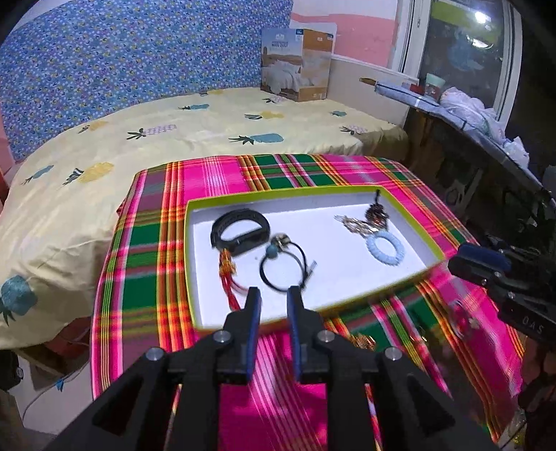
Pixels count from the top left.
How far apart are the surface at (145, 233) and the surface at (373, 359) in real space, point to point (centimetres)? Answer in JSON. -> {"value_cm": 25.4}
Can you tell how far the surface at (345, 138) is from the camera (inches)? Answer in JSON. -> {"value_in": 30.8}
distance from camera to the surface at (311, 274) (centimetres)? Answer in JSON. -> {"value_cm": 21.6}
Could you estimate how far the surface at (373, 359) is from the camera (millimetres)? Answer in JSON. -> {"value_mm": 66}
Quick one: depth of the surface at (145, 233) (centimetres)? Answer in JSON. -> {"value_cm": 22.7}
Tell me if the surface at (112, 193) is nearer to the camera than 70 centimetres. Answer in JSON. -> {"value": true}
